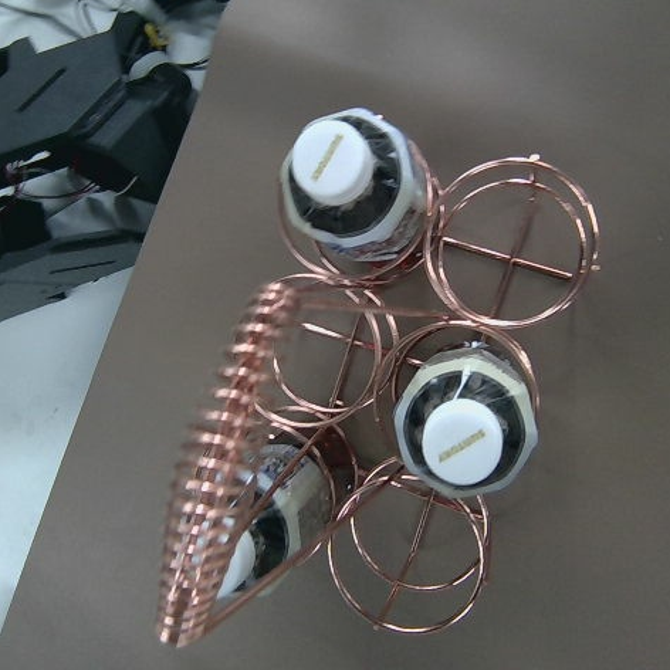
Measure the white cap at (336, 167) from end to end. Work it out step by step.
Actual size ≈ 4.3 cm
Edge pixels: (301, 132), (363, 193)
Apparent size = √((363 - 301)² + (193 - 132)²) = 87 px
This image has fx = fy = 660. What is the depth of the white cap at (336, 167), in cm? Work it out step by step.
Depth = focal length · actual size / apparent size = 660 · 4.3 / 87 = 32.6 cm
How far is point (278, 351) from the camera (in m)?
0.500
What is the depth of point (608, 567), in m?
0.441
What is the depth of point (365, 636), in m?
0.488
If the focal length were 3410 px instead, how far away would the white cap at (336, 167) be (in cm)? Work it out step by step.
Depth = focal length · actual size / apparent size = 3410 · 4.3 / 87 = 168.5 cm
